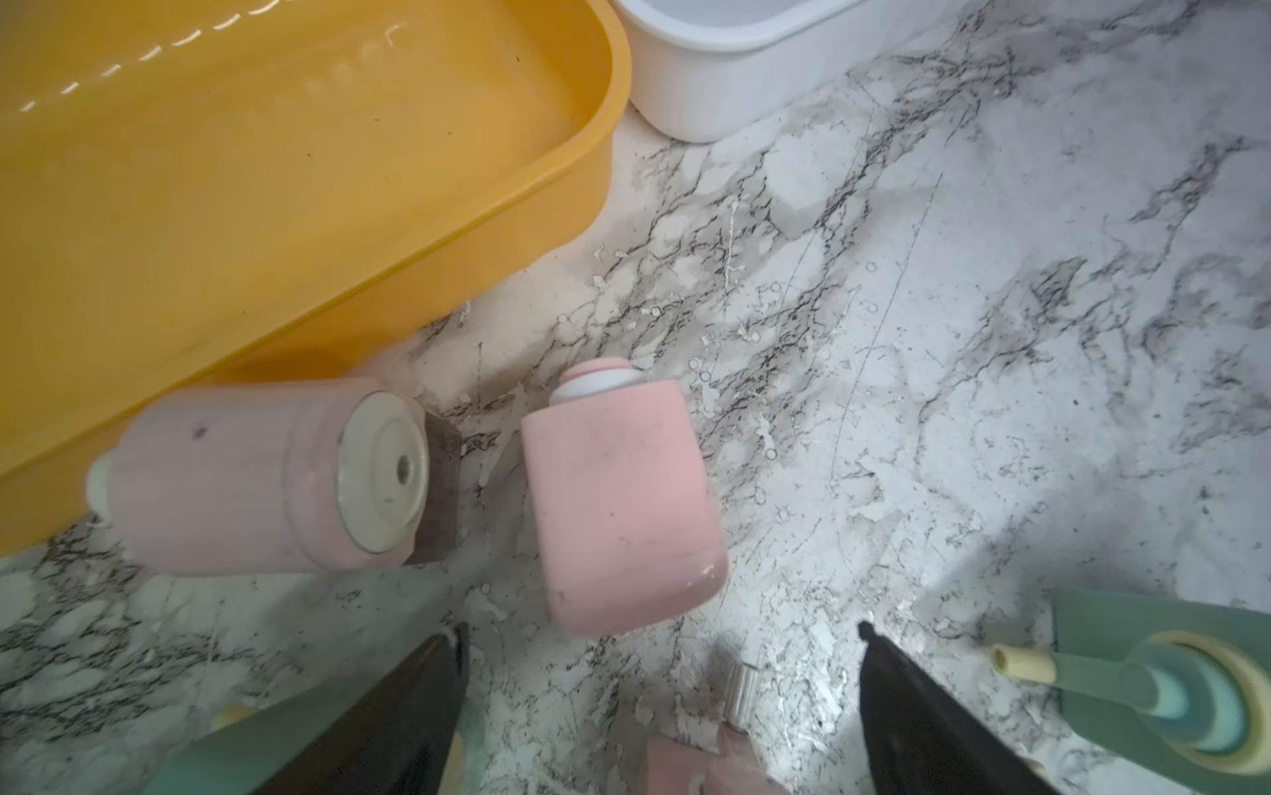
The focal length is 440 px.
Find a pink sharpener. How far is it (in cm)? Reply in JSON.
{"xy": [618, 503], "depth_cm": 12.2}
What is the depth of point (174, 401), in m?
0.122
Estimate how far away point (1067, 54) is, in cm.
27.0
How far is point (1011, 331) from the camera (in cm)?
22.6
